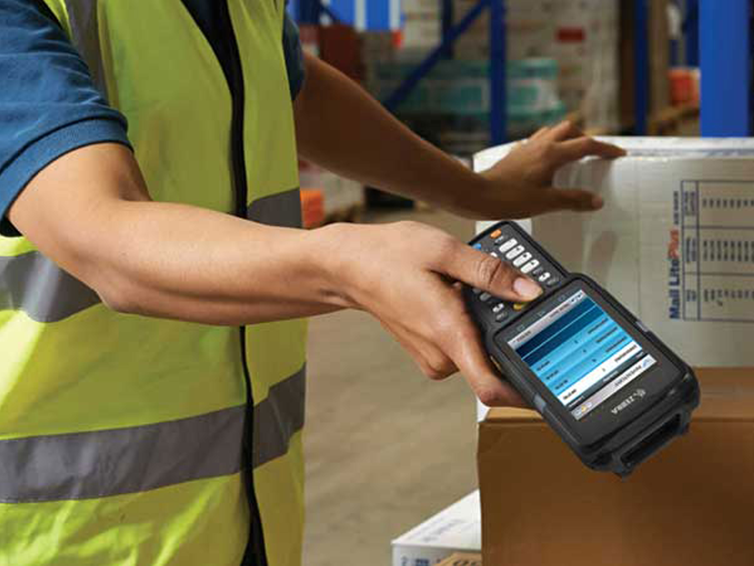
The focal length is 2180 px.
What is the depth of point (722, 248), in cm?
173.8
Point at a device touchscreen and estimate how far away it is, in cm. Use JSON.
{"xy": [580, 352], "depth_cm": 125.3}
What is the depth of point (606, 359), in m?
1.243
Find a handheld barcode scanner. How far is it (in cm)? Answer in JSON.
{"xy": [584, 360], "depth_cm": 124.8}
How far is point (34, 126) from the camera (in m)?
1.291
